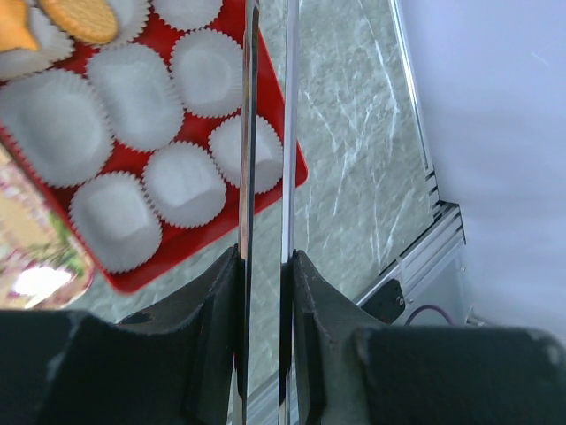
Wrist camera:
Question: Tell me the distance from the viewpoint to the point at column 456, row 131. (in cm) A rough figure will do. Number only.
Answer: 53

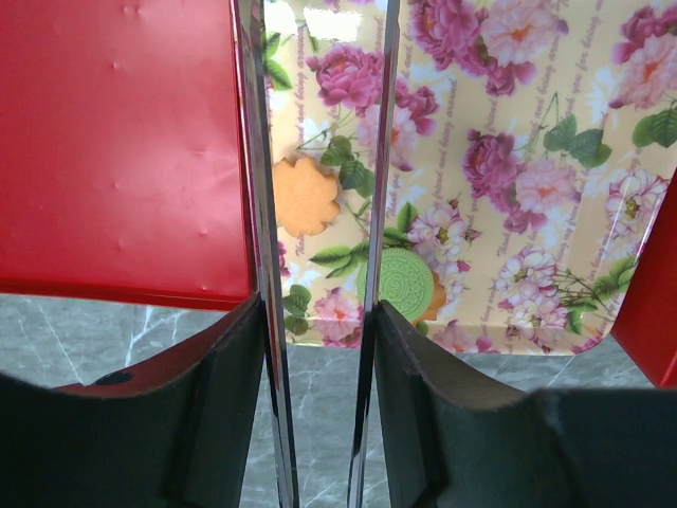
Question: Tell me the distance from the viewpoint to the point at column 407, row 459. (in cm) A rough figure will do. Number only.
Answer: 8

